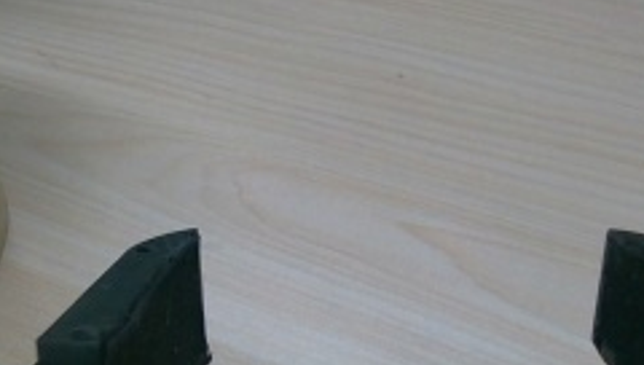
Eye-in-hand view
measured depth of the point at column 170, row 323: 83 mm
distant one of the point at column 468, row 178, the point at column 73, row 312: The point at column 468, row 178
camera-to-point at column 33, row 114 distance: 266 mm
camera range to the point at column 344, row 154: 244 mm
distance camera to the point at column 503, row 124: 257 mm
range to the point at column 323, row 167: 238 mm
